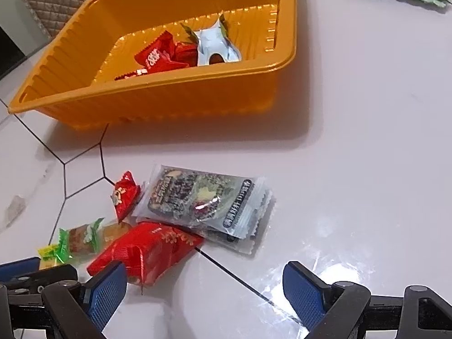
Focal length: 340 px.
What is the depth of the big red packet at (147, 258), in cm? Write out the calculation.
Physical size ≈ 3.3 cm
Edge pixels: (125, 232), (161, 275)
Size in pixels = √((161 - 125)² + (275 - 232)²) = 56 px
Depth = focal length × physical size / size in pixels = 340 × 3.3 / 56 = 20.0 cm
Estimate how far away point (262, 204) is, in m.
0.21
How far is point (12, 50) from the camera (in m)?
2.53
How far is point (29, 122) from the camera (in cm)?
39.9
